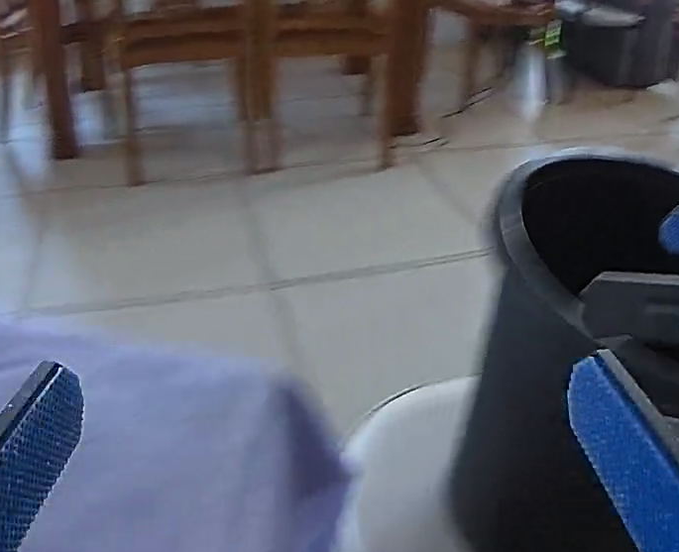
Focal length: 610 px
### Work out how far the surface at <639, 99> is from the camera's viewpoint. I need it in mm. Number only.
2944

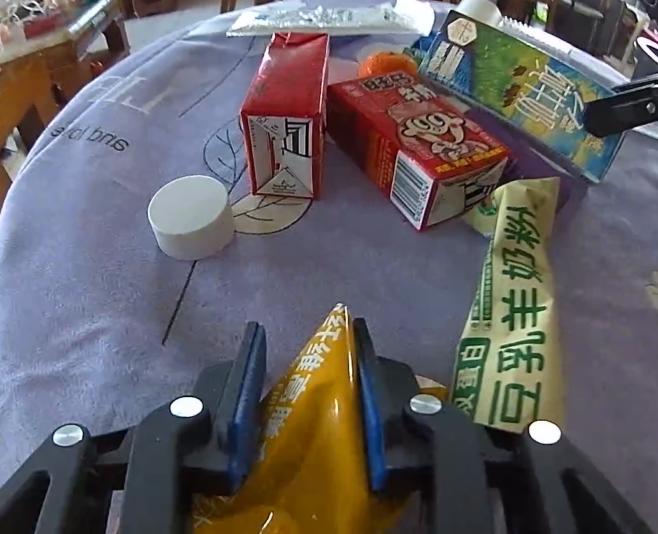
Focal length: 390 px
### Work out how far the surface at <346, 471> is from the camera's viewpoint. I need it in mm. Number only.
76

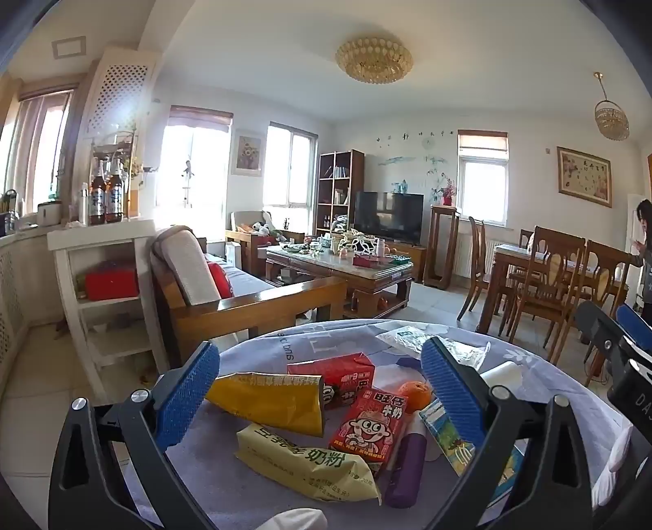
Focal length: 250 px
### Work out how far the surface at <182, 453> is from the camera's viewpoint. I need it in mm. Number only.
153

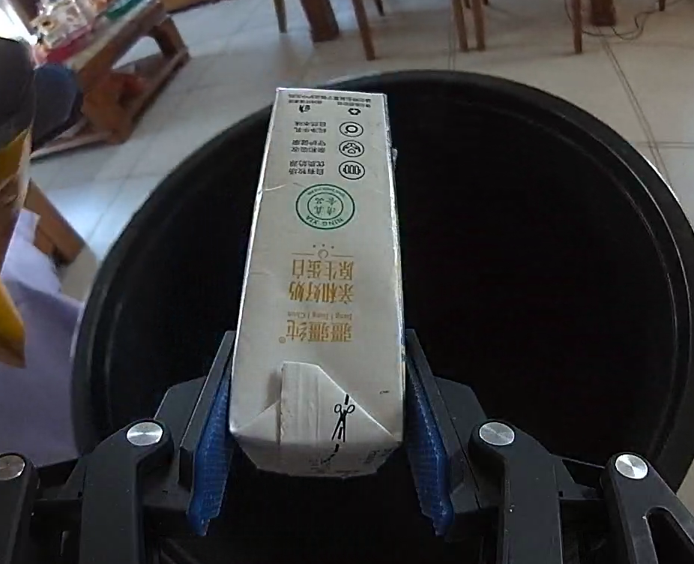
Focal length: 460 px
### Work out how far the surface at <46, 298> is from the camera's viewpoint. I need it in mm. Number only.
301

